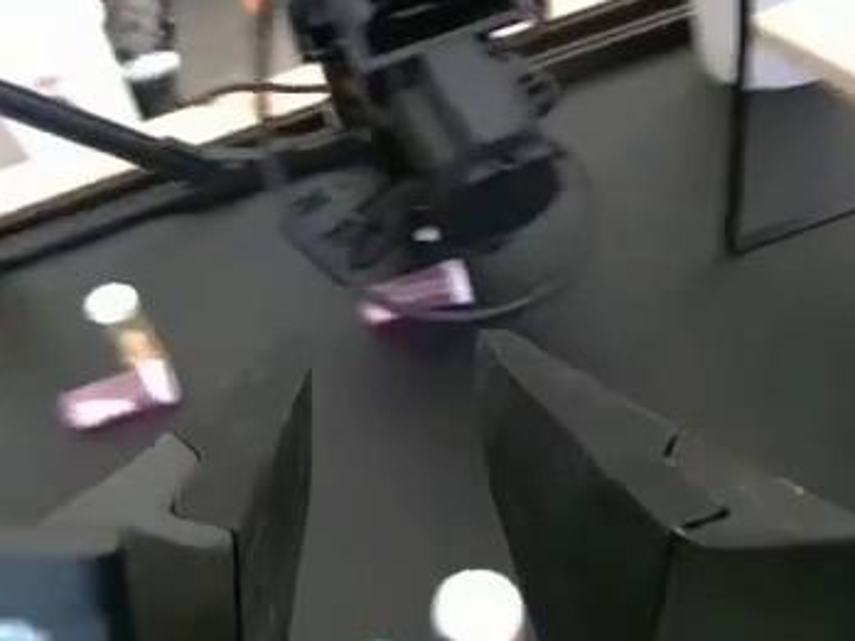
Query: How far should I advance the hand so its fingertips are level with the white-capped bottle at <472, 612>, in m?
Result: 0.119
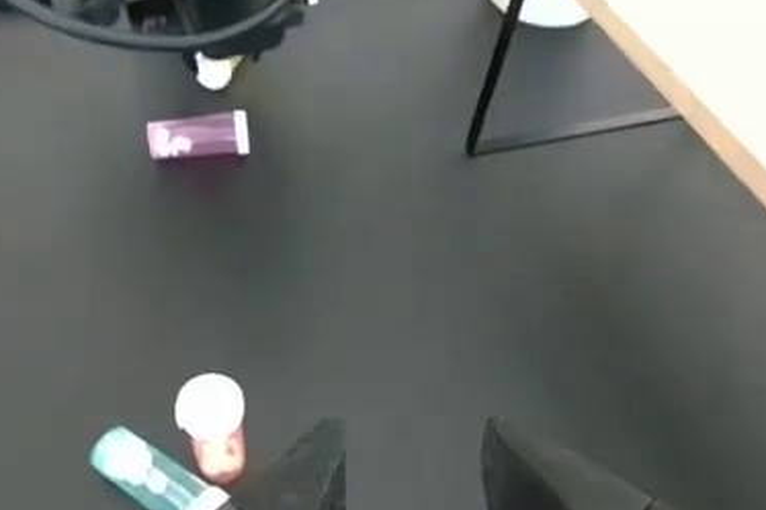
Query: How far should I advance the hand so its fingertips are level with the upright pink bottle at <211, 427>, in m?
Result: 0.142
